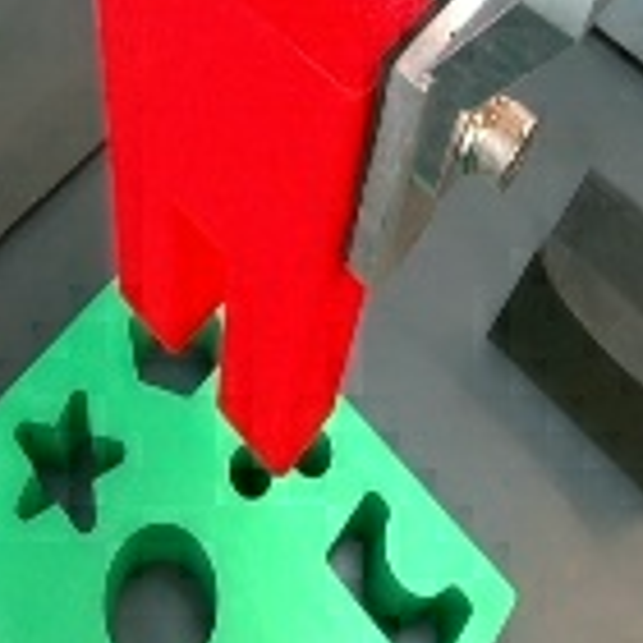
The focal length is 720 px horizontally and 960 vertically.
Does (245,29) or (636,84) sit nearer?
(245,29)

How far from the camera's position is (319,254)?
0.463 ft

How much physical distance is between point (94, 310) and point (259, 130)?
27.5cm

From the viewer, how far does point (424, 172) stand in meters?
0.123

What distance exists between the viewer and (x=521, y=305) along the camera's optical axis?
447mm

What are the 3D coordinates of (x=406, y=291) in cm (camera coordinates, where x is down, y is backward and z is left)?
(-1.5, -48.3, -5.3)

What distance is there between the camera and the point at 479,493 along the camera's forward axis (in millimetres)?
440

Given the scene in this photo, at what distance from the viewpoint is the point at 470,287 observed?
1.624ft

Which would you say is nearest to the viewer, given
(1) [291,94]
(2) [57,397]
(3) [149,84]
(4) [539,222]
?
(1) [291,94]

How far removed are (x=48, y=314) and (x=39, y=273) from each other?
24mm

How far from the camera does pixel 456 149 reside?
0.123 meters

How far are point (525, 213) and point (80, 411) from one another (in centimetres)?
32.4

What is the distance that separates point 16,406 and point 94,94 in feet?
0.618

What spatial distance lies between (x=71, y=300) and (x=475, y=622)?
0.264 m

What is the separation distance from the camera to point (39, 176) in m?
0.447

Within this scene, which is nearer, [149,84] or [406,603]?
[149,84]

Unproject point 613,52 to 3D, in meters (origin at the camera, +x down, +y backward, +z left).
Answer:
(-0.163, -0.609, -0.231)

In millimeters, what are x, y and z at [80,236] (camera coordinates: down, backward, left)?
(-41, -452, 157)

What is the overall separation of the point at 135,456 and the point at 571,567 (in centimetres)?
24.7

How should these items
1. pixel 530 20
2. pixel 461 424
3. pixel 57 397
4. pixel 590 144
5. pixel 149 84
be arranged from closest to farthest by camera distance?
pixel 530 20 → pixel 149 84 → pixel 57 397 → pixel 461 424 → pixel 590 144

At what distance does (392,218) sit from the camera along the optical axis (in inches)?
5.20

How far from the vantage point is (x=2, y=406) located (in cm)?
35.2

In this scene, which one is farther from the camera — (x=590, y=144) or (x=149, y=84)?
(x=590, y=144)
